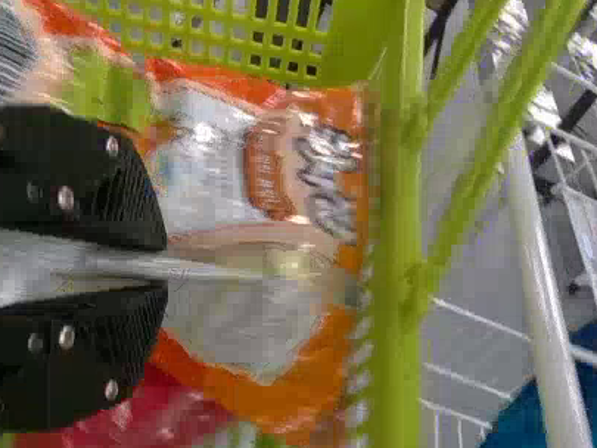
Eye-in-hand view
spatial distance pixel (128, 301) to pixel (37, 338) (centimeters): 3
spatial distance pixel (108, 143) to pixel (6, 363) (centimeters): 6
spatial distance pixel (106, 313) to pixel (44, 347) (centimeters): 2
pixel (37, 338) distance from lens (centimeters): 12
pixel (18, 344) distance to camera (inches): 5
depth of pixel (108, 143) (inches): 6
